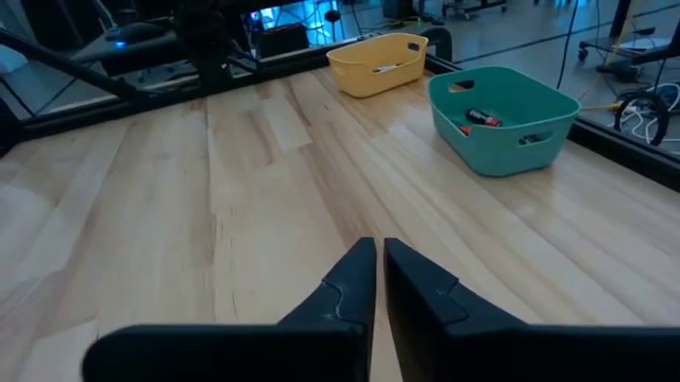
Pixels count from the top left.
The battery at (475, 115) would vanish from the frame earliest under a pan in which direction, left or right? left
Compared with panning right, does panning the camera left carry more or less chance of the teal plastic bin at (511, 149) blocking the middle of the view? less
